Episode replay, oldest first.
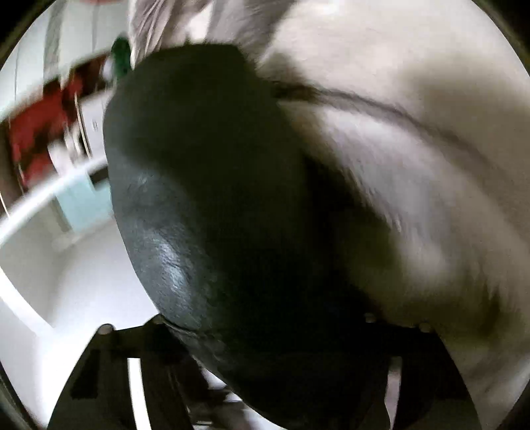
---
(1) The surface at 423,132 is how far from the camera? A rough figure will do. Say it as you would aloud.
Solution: Seventy-three millimetres.
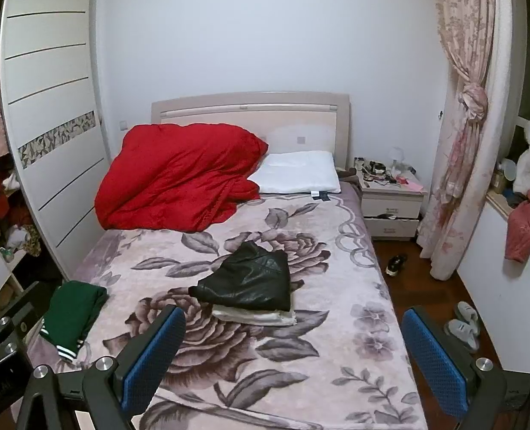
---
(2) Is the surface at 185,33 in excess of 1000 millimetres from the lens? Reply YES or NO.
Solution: YES.
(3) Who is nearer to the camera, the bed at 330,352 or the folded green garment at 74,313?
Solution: The bed.
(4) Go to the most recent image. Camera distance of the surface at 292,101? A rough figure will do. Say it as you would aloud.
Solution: One thousand nine hundred seventeen millimetres.
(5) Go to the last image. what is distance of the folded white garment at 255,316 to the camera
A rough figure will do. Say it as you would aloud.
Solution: Nine hundred seventeen millimetres.
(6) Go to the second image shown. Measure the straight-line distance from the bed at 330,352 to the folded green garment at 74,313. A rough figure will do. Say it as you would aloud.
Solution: One thousand one hundred sixty-five millimetres.
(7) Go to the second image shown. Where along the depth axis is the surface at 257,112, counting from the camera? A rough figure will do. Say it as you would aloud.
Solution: One thousand nine hundred fifty-four millimetres.
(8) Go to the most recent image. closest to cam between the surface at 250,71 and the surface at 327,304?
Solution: The surface at 327,304.
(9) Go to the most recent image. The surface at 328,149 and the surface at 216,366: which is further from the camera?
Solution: The surface at 328,149.
